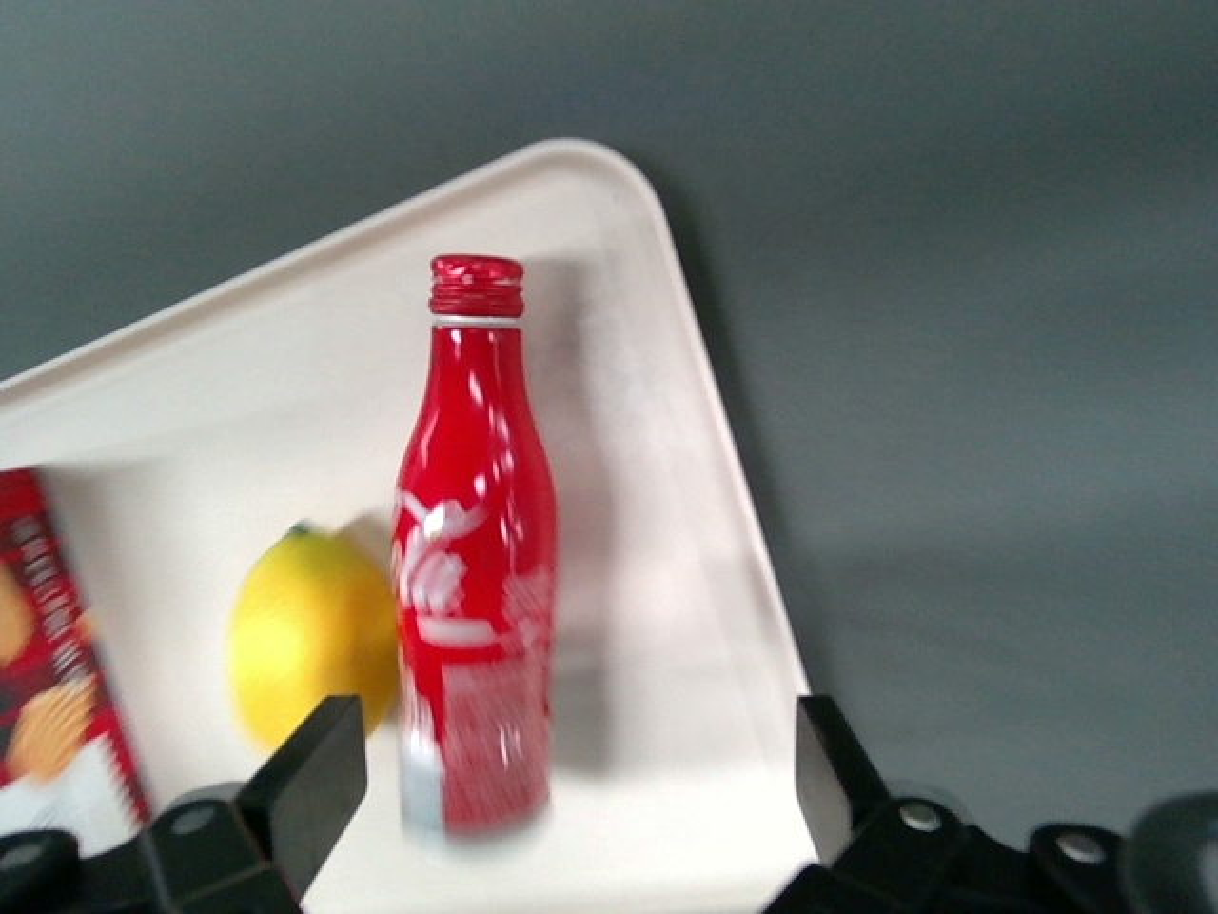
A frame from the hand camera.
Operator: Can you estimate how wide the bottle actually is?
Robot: Probably around 5.0 centimeters.
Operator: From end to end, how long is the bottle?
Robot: That's around 17.6 centimeters.
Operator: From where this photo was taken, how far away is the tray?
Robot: It's 25.4 centimeters away.
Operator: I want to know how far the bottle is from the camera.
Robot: 21.5 centimeters or so.
